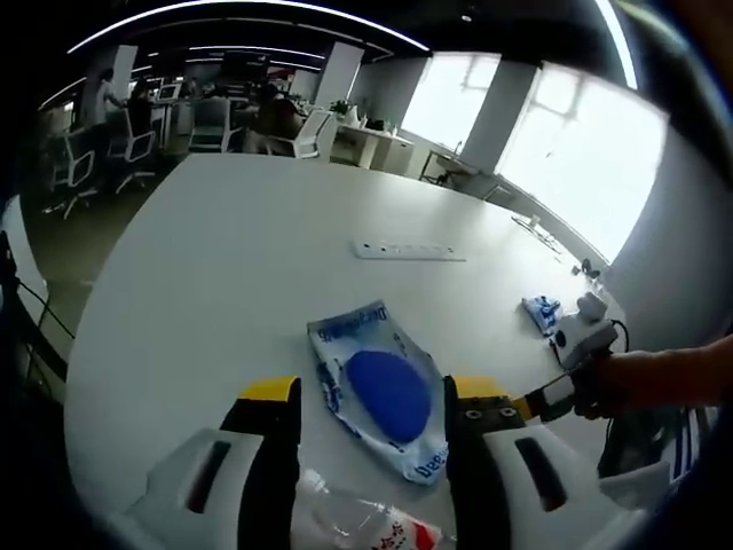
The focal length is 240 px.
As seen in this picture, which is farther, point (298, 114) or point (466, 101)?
point (466, 101)

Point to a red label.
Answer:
(425, 536)

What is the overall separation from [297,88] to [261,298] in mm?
6311

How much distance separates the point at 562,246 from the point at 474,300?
1687 millimetres

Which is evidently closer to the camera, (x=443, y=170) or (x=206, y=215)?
(x=206, y=215)

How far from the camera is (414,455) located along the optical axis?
0.584 feet

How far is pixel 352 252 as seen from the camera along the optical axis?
42.3 centimetres

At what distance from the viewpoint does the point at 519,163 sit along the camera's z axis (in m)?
2.252

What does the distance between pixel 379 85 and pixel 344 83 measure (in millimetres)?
849

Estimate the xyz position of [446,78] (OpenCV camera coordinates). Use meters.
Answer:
(1.234, -3.289, 2.955)

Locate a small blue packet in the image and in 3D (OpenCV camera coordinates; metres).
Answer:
[540, 313], at (0.371, 0.090, 0.437)

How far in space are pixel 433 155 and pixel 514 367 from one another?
3189mm

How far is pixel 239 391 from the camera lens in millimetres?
182

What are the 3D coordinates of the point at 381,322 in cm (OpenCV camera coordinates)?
(1.1, 6.1, 29.2)

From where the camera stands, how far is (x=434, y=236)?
60.5 centimetres

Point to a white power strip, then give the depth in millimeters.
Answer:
(409, 250), 500 millimeters

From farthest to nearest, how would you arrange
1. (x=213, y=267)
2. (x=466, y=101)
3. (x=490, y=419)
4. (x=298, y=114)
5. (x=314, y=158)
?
(x=466, y=101), (x=314, y=158), (x=298, y=114), (x=213, y=267), (x=490, y=419)

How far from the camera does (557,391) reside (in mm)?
161

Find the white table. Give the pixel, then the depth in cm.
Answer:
(252,262), 32.0 cm

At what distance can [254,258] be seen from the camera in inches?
12.97

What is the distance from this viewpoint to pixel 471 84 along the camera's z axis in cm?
258.4
